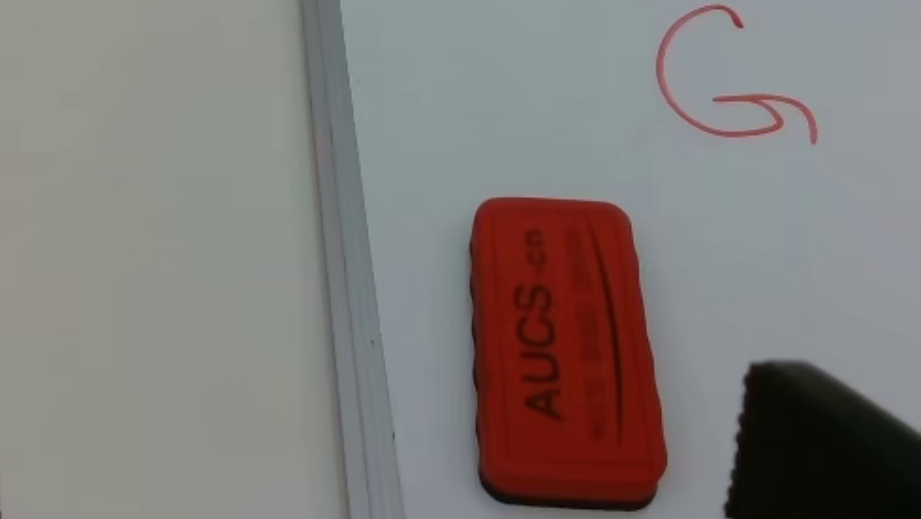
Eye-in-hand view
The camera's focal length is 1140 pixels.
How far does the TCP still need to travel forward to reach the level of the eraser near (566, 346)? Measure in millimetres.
214 millimetres.

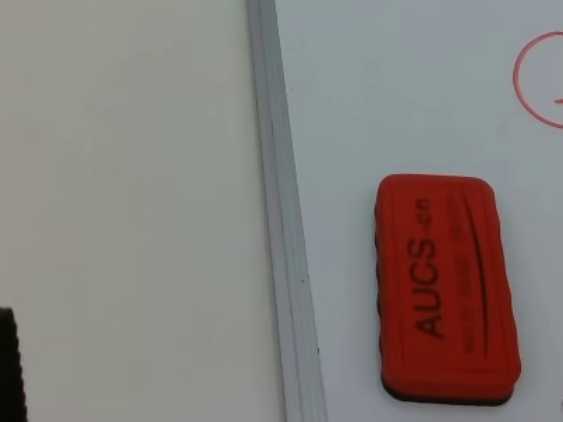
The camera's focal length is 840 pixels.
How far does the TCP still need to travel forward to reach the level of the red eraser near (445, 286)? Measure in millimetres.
214 millimetres.

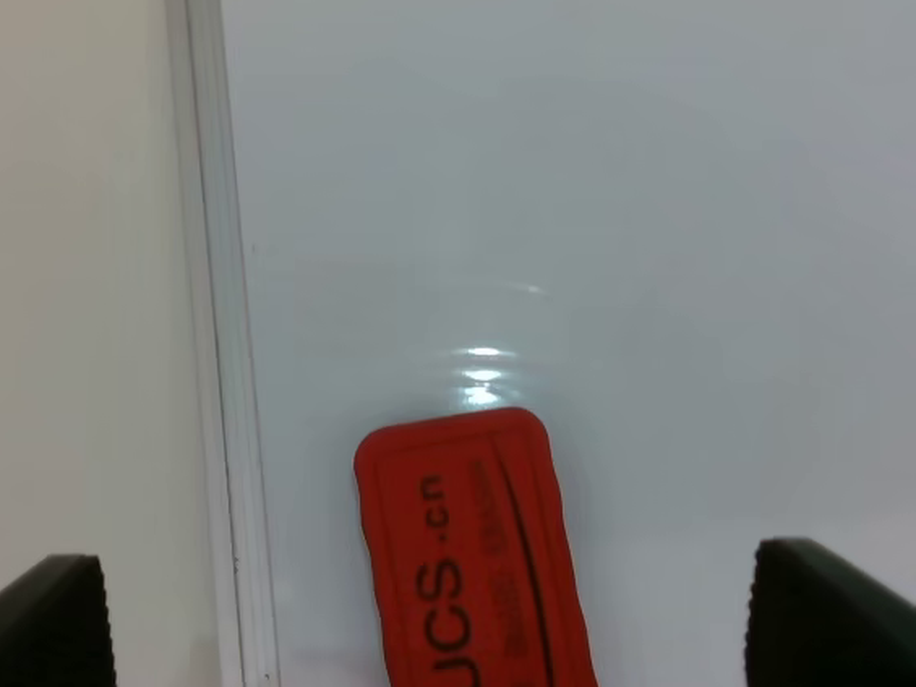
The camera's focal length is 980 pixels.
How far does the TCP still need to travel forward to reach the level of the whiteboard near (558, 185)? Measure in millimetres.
196 millimetres.

